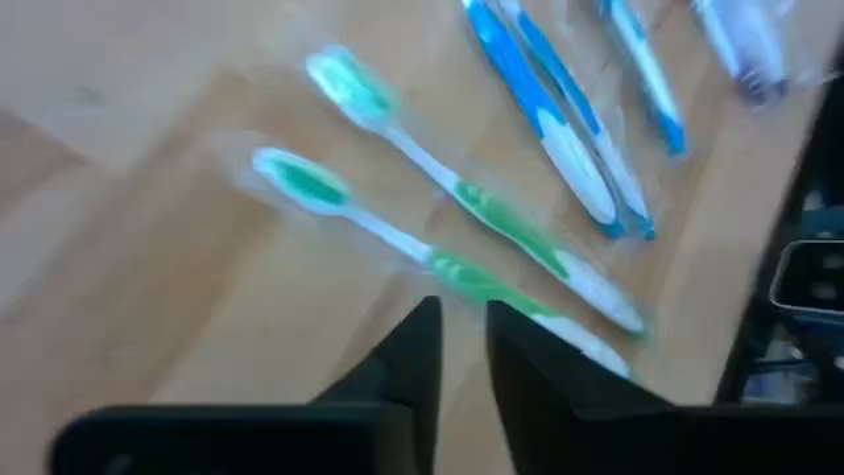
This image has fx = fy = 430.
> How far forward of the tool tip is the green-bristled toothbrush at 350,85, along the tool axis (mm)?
Around 79 mm to go.
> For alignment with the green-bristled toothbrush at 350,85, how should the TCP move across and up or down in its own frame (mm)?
The move is 40 mm left and 56 mm up.
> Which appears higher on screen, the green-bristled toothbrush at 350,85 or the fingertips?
The green-bristled toothbrush at 350,85 is higher in the photo.
